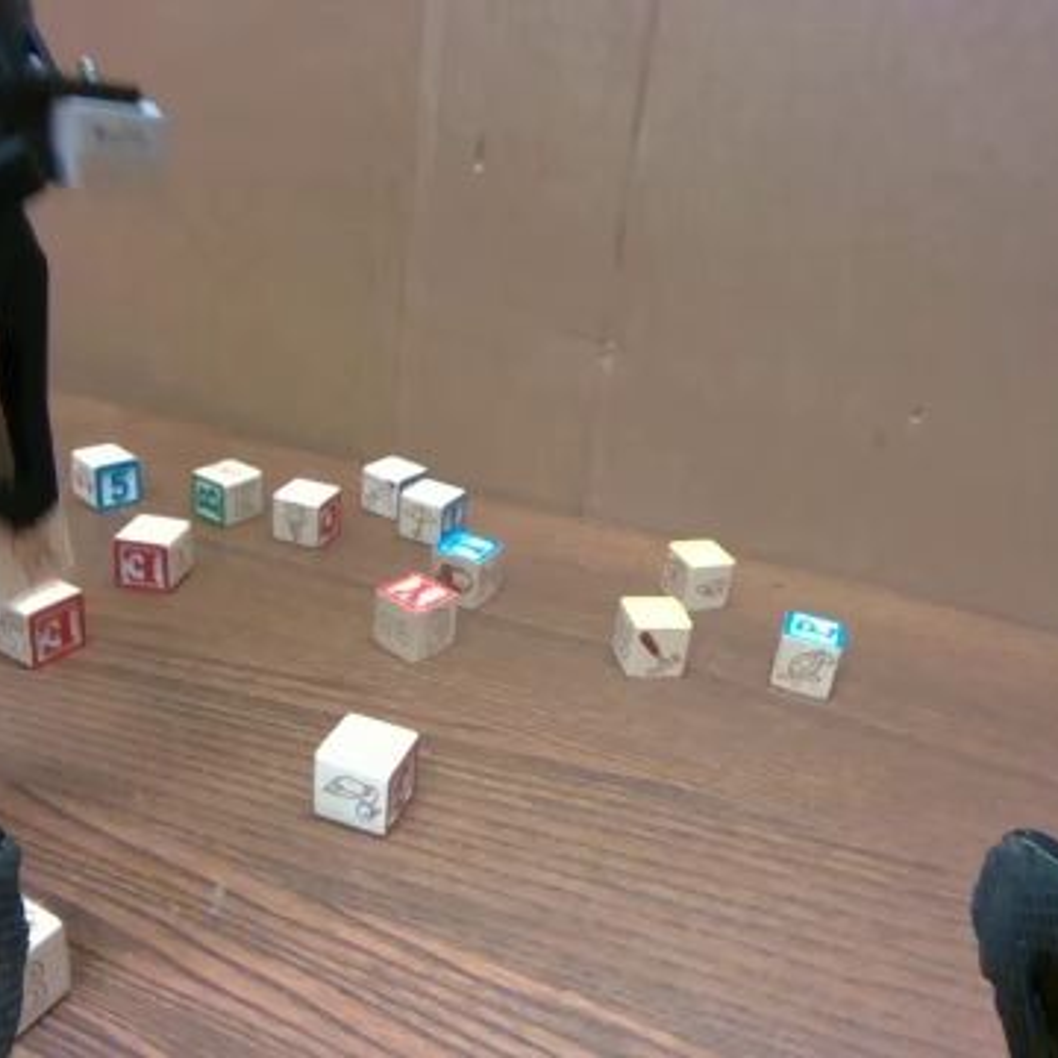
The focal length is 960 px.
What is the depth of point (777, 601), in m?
0.575
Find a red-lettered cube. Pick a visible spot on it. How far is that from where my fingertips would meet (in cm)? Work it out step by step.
Where the fingertips would meet: pixel (521, 876), depth ≈ 9.5 cm
Red-lettered cube: pixel (157, 539), depth ≈ 49.4 cm
Forward = object depth − fingertip depth = 49.4 − 9.5 = 39.9 cm
Right of the fingertips ≈ -19.0 cm
Down from the fingertips ≈ -2.8 cm
Straight-line distance = √(forward² + right² + down²) = √(39.9² + (-19.0)² + (-2.8)²) = 44.3 cm
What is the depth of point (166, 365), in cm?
75.8
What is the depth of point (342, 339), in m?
0.682
